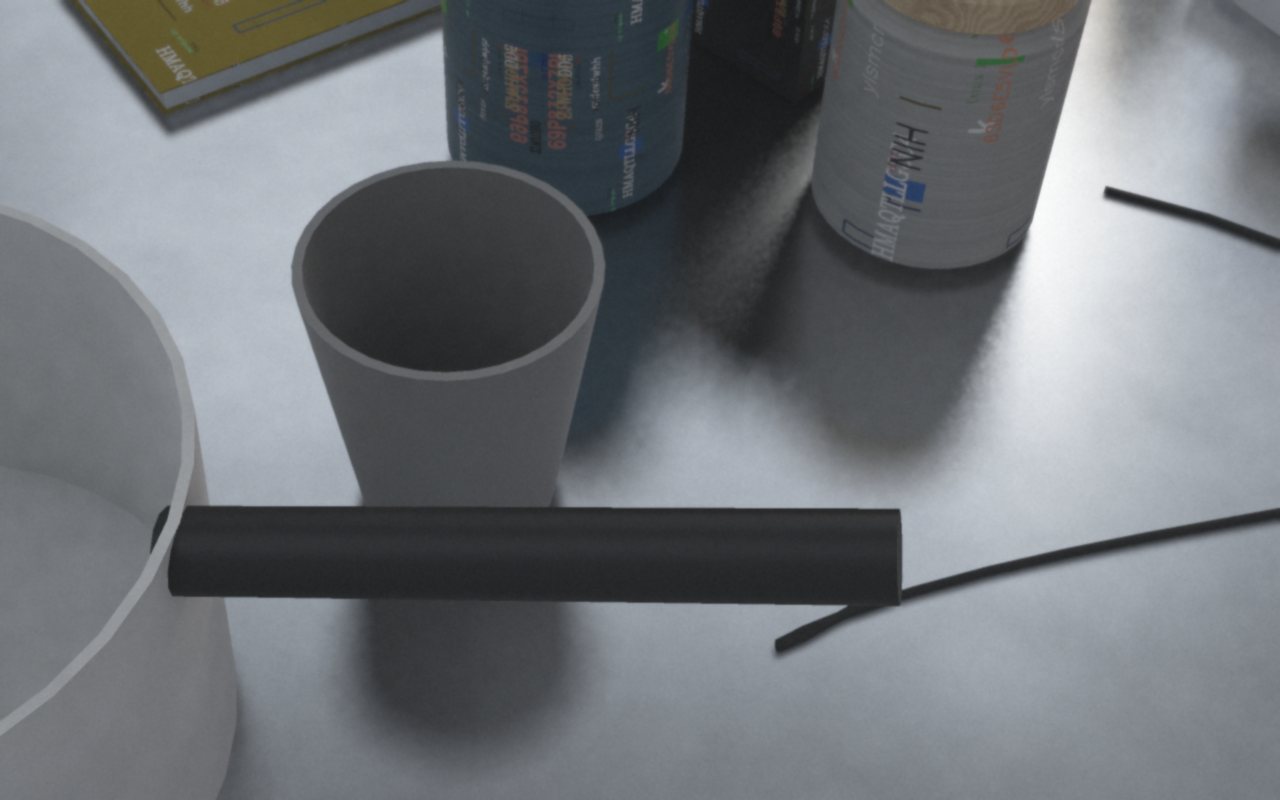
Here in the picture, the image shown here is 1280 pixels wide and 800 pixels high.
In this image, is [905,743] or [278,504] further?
[278,504]

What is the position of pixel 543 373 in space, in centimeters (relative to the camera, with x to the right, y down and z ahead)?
(-2.6, -0.7, 52.5)

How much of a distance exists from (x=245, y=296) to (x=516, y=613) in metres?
0.161

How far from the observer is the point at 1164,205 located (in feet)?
2.312

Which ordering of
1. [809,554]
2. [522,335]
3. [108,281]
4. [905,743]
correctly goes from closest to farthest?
[809,554] < [108,281] < [905,743] < [522,335]

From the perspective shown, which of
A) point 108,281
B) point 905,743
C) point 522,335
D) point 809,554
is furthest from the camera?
point 522,335

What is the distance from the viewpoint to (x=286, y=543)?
443 millimetres

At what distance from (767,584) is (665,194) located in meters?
0.302

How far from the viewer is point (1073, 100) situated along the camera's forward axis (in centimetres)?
74.6

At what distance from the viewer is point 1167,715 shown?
56.2 centimetres

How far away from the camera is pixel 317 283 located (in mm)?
551

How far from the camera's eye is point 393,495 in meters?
0.567

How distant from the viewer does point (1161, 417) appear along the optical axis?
0.639 meters

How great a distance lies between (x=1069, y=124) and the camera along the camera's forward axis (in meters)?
0.737

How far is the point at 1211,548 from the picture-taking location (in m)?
0.604

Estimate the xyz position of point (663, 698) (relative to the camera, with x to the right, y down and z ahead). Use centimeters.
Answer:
(0.7, 8.6, 55.9)

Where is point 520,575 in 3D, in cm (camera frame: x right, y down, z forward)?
(-2.7, 3.9, 43.2)

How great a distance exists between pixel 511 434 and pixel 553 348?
0.112 feet

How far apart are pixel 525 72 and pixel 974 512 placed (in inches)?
8.05

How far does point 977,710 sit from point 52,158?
38.4 cm

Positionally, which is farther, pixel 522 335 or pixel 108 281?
pixel 522 335

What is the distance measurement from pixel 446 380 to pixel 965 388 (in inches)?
8.21
